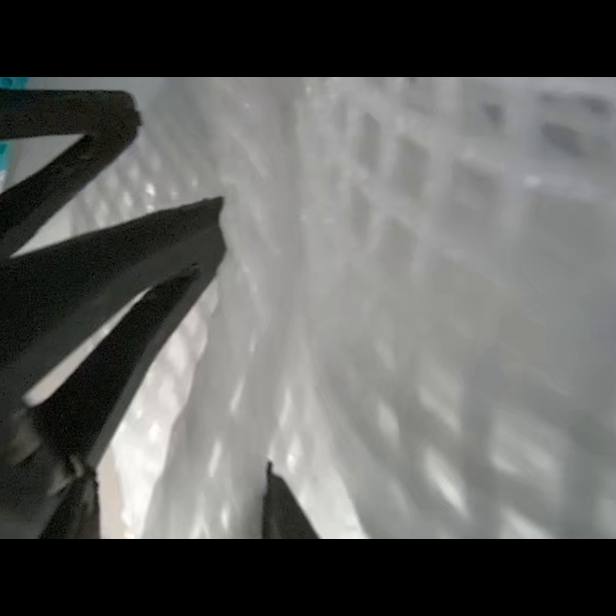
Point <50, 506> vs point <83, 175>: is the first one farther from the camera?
No.
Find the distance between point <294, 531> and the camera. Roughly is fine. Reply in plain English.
Around 82 mm.
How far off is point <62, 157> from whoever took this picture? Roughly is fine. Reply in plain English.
110 mm from the camera.
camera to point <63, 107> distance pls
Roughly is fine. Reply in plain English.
It's roughly 98 mm from the lens.
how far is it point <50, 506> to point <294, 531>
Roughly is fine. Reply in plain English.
I'd say 43 mm.
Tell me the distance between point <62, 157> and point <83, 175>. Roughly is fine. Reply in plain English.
I get 7 mm.
